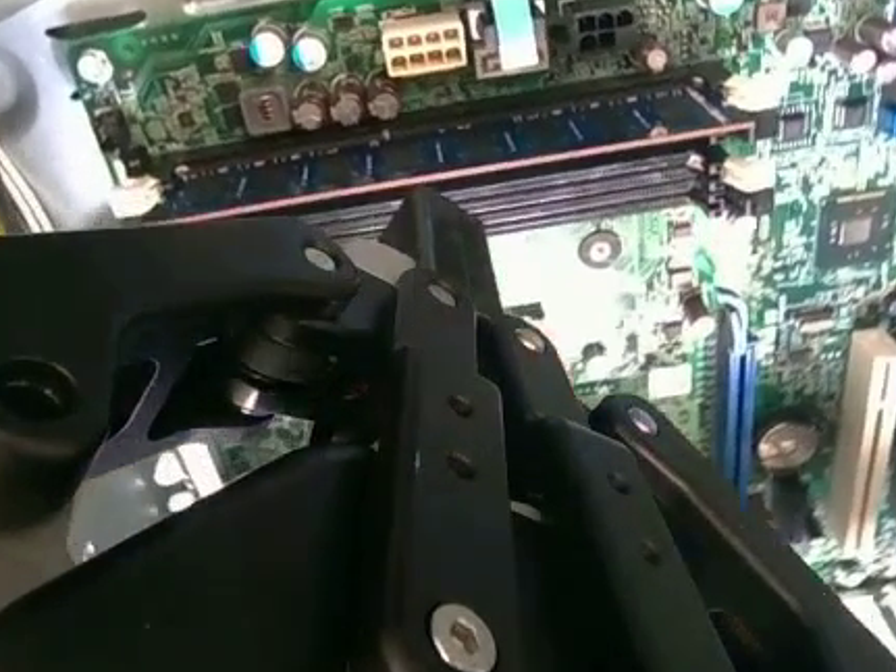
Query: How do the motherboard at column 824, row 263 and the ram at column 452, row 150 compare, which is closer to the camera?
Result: The ram
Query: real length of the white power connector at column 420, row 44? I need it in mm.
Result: 19 mm
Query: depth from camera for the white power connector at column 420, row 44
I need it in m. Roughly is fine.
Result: 0.18 m
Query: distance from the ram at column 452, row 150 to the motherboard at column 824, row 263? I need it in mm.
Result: 120 mm
